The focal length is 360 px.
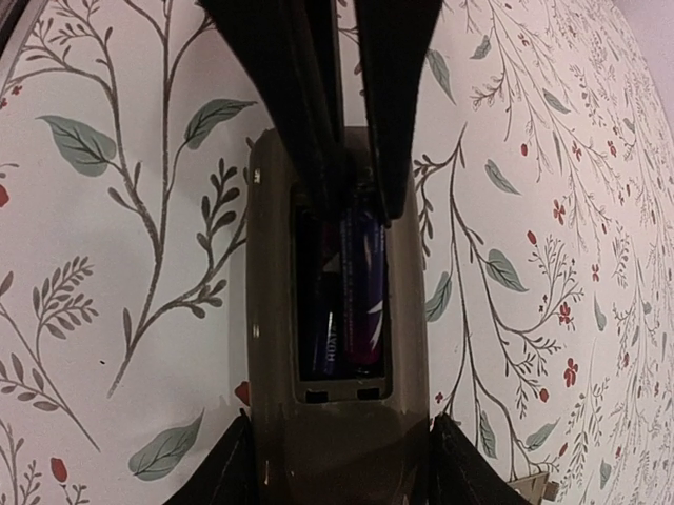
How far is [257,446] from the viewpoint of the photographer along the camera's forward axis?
0.080 m

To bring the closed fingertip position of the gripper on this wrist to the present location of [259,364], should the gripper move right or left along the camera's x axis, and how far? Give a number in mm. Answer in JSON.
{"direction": "left", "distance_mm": 21}

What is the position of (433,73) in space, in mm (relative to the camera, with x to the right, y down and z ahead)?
(45, -85, 154)

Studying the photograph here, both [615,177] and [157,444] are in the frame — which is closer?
[157,444]

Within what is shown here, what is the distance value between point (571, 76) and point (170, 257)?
0.999 ft

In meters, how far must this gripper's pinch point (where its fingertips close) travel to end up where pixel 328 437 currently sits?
0.017

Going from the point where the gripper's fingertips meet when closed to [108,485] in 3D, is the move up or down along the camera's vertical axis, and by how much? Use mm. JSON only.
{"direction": "down", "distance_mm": 21}

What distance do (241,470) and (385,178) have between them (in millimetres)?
77

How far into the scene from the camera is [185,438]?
0.300 feet

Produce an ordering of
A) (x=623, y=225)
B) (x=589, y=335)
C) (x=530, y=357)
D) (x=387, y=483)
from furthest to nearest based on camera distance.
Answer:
(x=623, y=225)
(x=589, y=335)
(x=530, y=357)
(x=387, y=483)

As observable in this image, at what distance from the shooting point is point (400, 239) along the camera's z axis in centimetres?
9.4

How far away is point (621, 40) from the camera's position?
0.353 meters

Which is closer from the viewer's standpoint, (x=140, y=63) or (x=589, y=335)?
(x=140, y=63)

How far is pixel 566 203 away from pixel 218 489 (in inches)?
8.57

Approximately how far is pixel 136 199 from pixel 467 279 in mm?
126

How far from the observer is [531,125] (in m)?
0.181

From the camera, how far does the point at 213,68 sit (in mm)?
111

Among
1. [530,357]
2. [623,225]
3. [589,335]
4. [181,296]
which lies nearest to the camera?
[181,296]

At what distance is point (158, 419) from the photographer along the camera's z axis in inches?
3.52

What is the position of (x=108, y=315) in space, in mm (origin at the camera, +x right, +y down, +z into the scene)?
(-67, 19, 89)

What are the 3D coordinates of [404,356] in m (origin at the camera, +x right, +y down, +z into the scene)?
(0.017, 0.027, 0.087)

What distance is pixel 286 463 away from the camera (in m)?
0.077

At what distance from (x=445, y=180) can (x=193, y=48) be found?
0.113 meters

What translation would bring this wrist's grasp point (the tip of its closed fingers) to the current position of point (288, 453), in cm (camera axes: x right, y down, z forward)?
(-1.4, -0.3, -1.6)

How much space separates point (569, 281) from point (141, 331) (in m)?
0.206

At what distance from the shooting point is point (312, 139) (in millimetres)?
62

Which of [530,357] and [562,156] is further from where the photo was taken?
[562,156]
